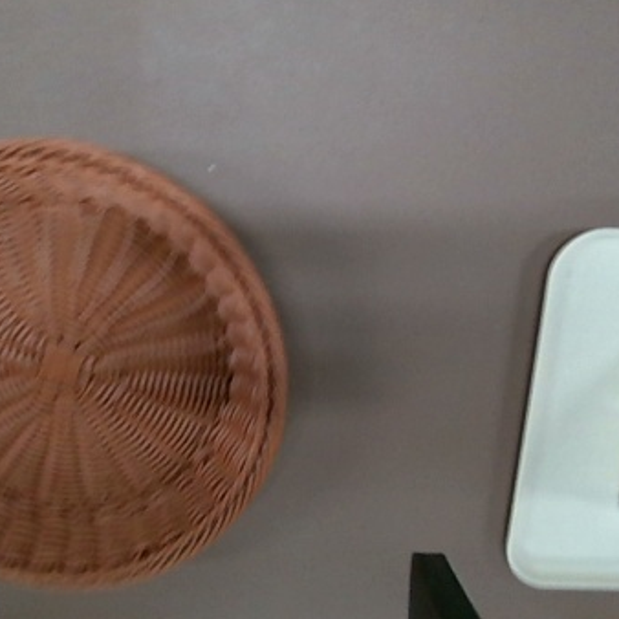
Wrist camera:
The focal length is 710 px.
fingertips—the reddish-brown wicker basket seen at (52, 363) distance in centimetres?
34.2 cm
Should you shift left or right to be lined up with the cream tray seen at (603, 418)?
right
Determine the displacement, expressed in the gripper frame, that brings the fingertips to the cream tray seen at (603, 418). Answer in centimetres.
25.4 cm to the right, then 6.0 cm down, then 32.4 cm forward
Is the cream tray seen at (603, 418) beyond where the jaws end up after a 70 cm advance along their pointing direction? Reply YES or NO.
NO
